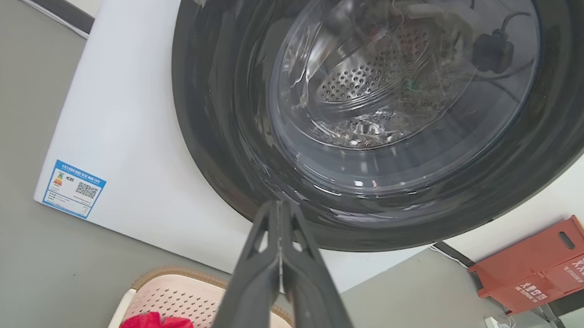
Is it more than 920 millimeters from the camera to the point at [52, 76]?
no

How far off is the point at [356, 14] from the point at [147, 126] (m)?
Close to 0.269 meters.

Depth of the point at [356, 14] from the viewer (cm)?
I'd estimate 32.4 centimeters.

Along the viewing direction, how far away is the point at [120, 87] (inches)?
Looks like 13.4 inches.

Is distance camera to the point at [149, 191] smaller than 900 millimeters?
yes

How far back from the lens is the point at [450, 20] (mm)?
The camera is 337 millimeters from the point at [450, 20].

